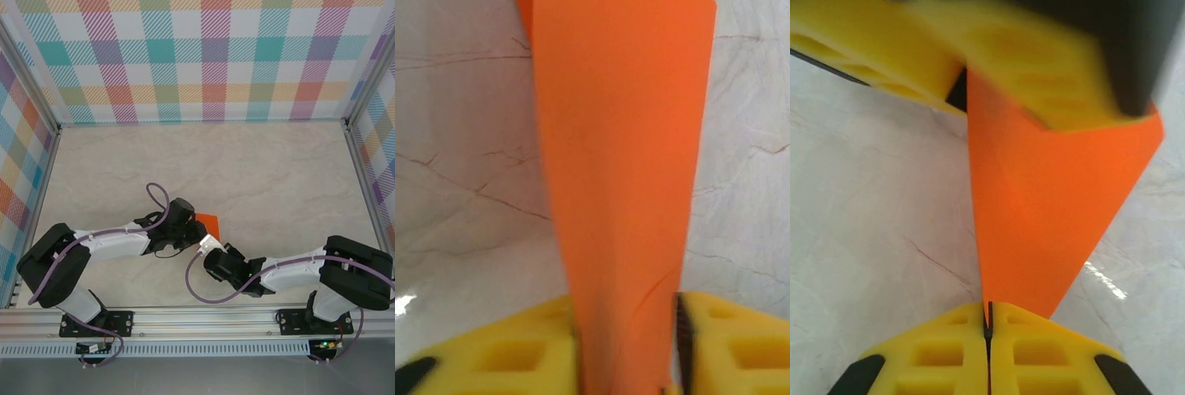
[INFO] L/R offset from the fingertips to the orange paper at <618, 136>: left by 0.5 cm
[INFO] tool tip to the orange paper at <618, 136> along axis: 4.5 cm
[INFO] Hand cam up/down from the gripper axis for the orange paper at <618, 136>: up
